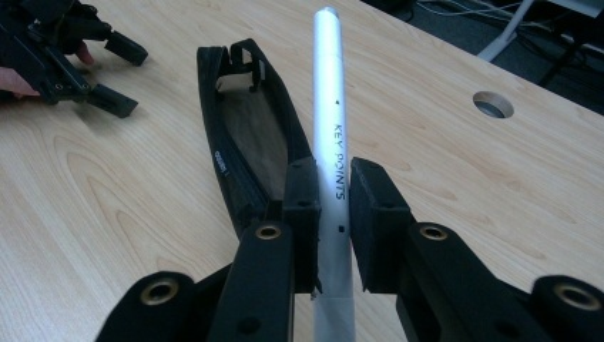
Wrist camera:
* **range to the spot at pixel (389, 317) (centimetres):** 22.8
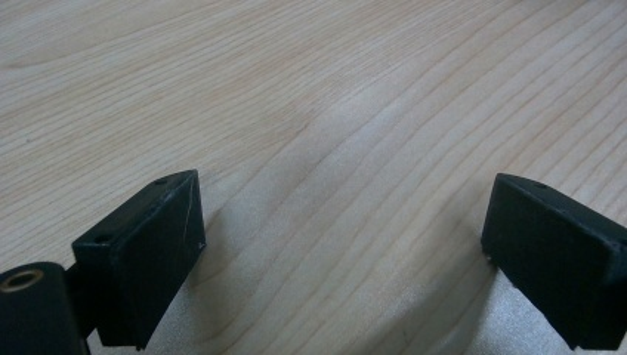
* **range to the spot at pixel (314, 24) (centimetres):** 14.0
